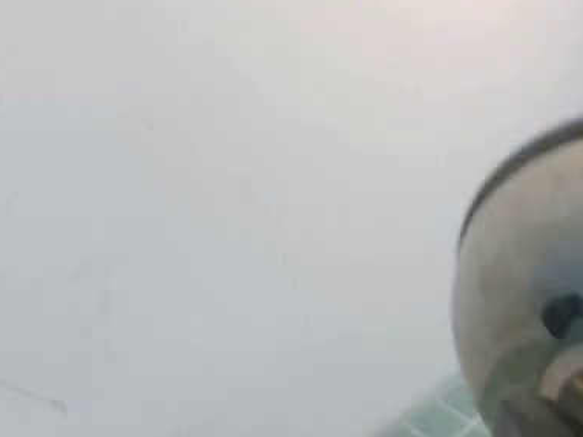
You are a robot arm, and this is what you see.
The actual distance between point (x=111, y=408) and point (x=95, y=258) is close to 4 inches.
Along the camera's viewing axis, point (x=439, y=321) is 33 inches out.
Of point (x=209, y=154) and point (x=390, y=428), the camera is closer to point (x=209, y=154).
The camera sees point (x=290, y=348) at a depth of 27 inches.
